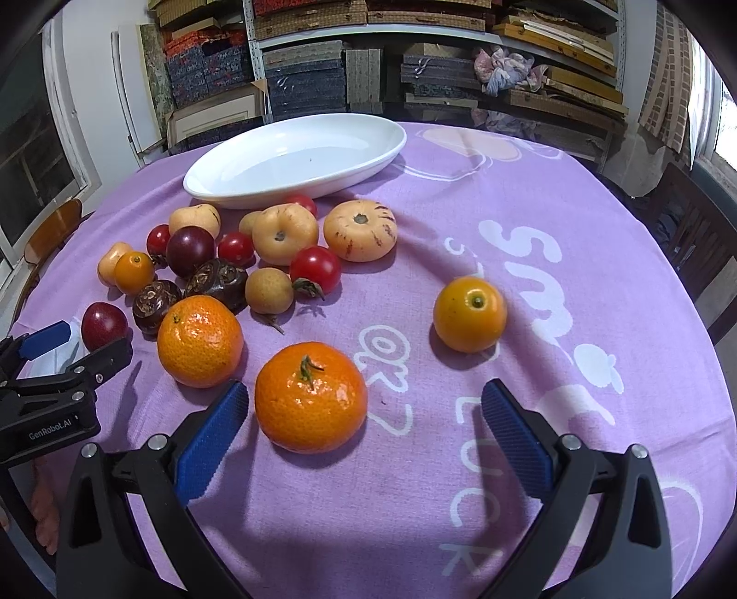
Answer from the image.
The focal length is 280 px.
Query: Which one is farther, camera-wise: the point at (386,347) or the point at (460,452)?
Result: The point at (386,347)
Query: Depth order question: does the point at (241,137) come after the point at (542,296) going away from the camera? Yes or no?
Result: Yes
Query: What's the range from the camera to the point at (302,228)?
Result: 17.3cm
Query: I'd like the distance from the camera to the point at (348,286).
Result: 17.5cm
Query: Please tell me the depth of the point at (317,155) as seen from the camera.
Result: 31.0cm
